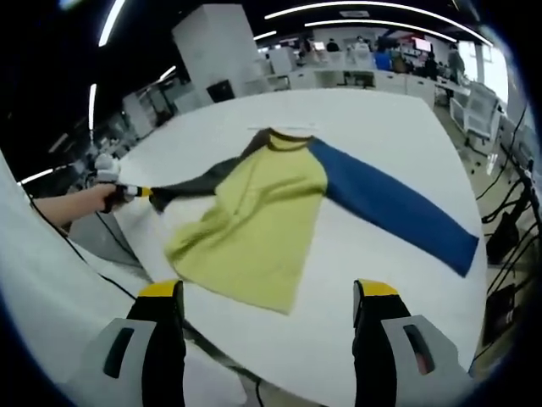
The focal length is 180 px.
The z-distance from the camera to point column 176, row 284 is 93 millimeters.
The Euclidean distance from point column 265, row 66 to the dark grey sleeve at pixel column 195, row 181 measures 2582 millimeters.
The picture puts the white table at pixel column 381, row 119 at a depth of 465 millimeters.
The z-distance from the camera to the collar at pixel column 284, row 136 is 484 millimeters.
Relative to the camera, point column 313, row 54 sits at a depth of 3142 millimeters.
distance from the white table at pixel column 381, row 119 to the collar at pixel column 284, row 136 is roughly 346 millimeters
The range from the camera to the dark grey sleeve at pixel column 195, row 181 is 469 millimeters.
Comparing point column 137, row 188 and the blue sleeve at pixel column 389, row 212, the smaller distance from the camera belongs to the blue sleeve at pixel column 389, row 212.
